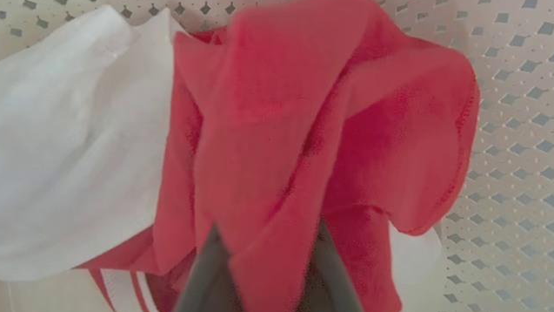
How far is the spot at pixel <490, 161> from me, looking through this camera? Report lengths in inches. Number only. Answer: 7.8
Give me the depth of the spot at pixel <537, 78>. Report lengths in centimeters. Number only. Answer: 16.5
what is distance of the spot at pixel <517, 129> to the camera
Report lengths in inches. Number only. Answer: 7.1
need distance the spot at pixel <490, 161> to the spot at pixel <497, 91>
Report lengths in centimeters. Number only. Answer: 3.4
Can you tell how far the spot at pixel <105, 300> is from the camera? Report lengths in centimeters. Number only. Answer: 20.9
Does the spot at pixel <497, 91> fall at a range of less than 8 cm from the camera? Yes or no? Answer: no
